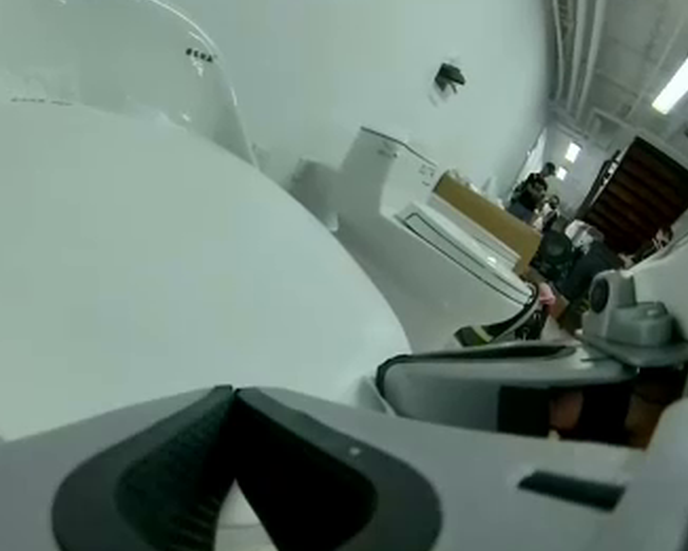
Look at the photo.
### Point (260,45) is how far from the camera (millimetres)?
Depth: 697 millimetres.

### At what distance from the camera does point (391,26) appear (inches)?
It's about 39.8 inches away.

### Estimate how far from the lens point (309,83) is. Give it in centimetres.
Around 90.6 centimetres.

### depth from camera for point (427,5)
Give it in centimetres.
Somewhere near 107.9 centimetres.

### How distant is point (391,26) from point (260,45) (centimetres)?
About 59.4 centimetres.

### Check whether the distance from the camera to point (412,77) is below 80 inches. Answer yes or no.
Yes

